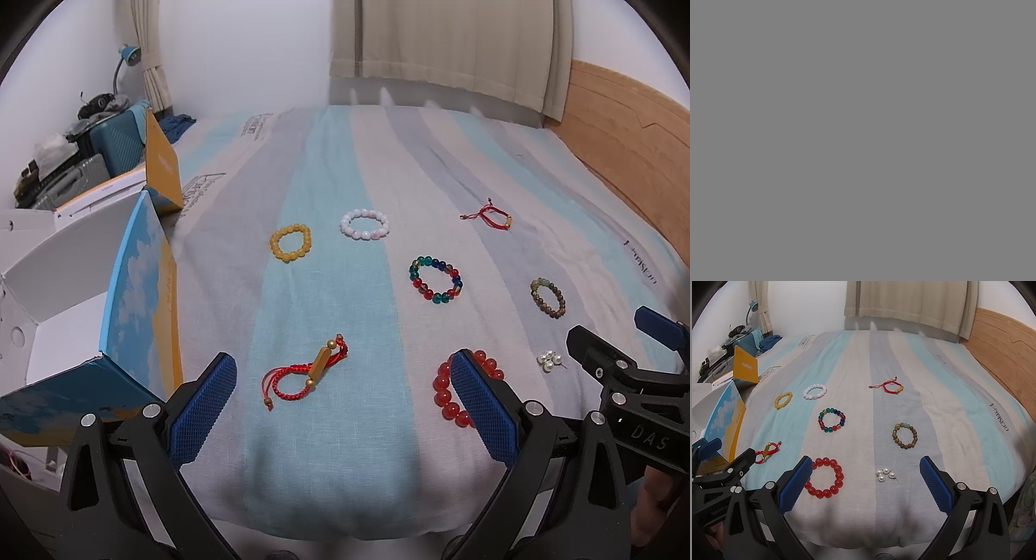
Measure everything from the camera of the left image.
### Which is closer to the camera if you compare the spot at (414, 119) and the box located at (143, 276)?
box located at (143, 276)

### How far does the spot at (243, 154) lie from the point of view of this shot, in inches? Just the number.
26.0

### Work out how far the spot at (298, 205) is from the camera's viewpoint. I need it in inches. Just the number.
16.5

